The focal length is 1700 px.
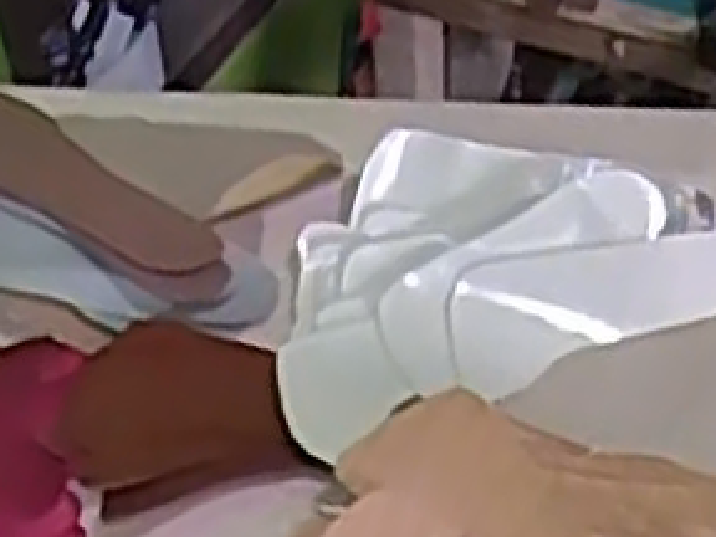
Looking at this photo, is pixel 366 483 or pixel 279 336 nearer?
pixel 366 483

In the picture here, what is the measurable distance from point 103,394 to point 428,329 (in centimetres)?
16.3

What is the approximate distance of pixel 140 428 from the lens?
2.693 ft

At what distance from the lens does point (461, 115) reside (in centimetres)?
96.9

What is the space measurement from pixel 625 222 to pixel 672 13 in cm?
40.2

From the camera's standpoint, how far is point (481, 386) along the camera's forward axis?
2.765 feet

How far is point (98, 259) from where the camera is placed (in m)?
0.88

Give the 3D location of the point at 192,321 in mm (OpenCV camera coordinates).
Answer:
(-84, 27, 871)

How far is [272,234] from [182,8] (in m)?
0.91

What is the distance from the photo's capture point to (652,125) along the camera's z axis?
3.095 feet

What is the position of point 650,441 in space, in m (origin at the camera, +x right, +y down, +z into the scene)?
(0.135, 0.080, 0.784)

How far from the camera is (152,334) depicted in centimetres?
85.9

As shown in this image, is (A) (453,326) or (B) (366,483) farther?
(A) (453,326)

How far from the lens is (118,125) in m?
0.96

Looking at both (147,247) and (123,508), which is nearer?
(123,508)

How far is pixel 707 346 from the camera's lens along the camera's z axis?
2.800ft

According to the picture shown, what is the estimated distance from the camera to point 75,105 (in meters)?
0.97

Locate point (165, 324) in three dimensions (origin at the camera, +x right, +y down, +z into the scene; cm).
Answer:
(-9.7, 2.8, 86.1)

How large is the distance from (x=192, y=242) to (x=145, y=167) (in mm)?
68

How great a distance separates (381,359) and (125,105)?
0.23 m

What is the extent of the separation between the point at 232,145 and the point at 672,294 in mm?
260
